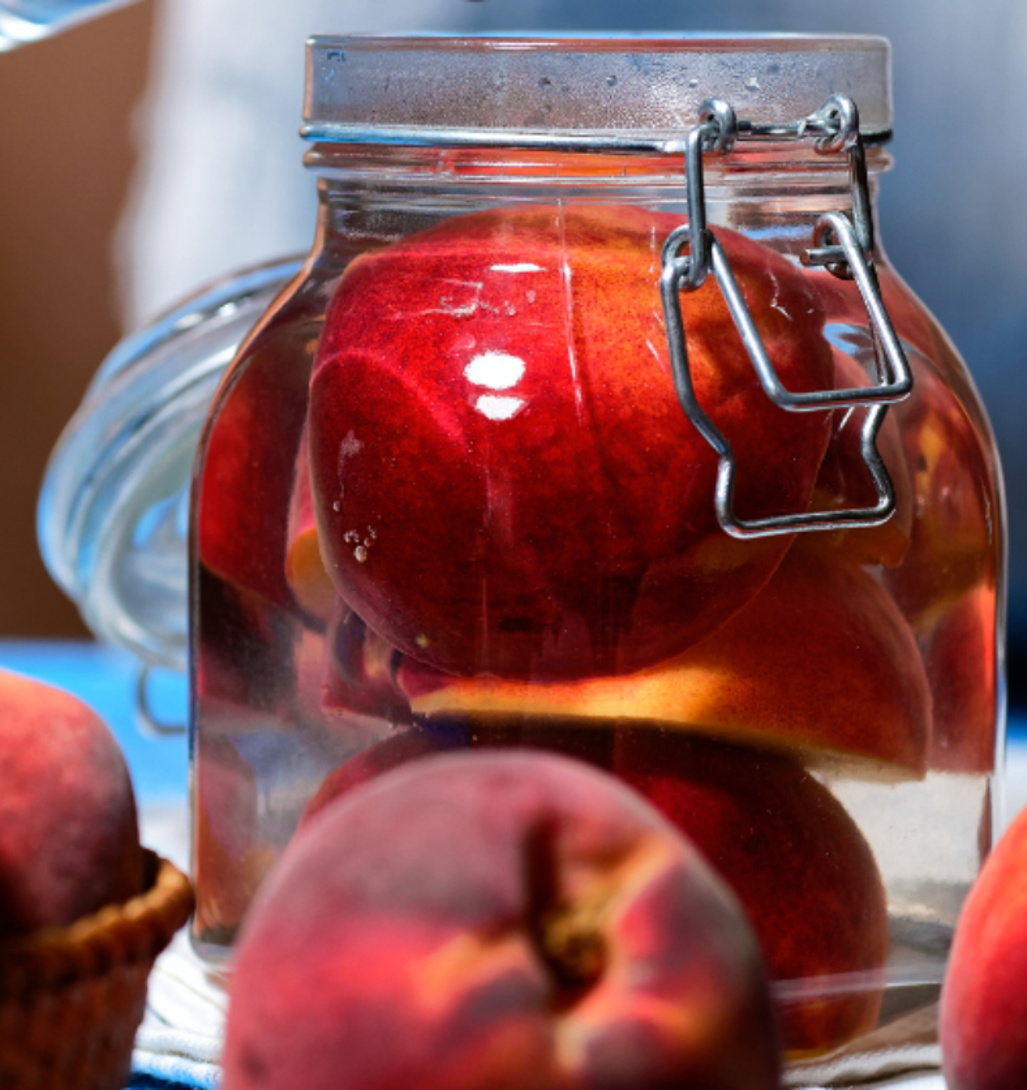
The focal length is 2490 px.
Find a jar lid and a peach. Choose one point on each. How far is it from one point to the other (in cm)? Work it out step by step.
Jar lid: at (578, 86), depth ≈ 39.9 cm
Peach: at (751, 677), depth ≈ 40.0 cm
Offset across the image ≈ 9.9 cm
Depth offset = 40.0 − 39.9 = 0.1 cm
Distance = √(offset across the image² + depth offset²) = √(9.9² + 0.1²) = 9.9 cm
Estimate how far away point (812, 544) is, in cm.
41.1
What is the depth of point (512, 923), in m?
0.29
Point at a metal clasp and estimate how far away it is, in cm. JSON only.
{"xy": [824, 252], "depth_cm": 41.5}
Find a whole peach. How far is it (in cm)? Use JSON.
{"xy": [551, 440], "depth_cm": 38.3}
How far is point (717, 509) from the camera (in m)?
0.38
